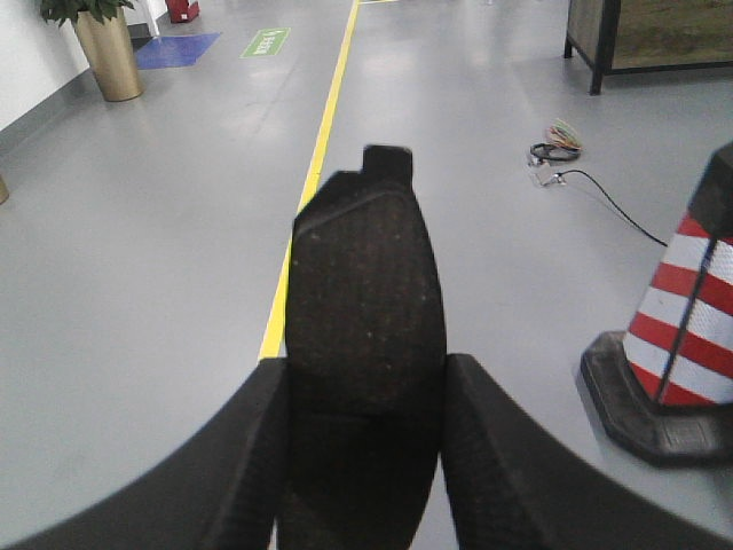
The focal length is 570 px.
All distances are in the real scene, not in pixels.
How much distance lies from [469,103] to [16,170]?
2.27 m

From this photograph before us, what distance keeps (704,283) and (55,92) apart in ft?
11.54

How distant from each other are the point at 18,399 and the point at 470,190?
1625 millimetres

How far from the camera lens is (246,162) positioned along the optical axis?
101.85 inches

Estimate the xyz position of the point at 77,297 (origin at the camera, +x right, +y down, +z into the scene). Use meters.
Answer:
(-0.948, 0.133, 1.875)

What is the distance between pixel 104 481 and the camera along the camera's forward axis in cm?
128.6

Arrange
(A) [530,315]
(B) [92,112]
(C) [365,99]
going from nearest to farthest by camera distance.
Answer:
(A) [530,315]
(C) [365,99]
(B) [92,112]

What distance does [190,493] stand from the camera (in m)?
0.08

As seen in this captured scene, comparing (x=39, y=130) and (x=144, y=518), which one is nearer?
(x=144, y=518)

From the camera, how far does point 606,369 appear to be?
1347 mm

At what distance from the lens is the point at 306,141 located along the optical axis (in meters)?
2.71

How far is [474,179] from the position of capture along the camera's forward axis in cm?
227.0

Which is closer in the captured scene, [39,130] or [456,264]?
[456,264]

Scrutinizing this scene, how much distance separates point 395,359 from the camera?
0.12 m

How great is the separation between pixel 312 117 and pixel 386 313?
9.599ft

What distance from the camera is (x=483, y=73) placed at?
10.645 ft

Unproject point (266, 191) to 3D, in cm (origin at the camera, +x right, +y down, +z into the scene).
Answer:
(-40.9, -26.9, 233.3)

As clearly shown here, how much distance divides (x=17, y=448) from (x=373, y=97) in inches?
92.19

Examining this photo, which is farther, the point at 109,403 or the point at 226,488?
the point at 109,403

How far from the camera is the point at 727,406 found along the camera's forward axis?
120.3 centimetres

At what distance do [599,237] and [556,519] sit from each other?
195.3 cm

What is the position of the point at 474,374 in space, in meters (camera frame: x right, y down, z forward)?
(0.022, 0.024, 0.116)

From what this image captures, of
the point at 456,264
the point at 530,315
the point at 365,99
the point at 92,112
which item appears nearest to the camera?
the point at 530,315
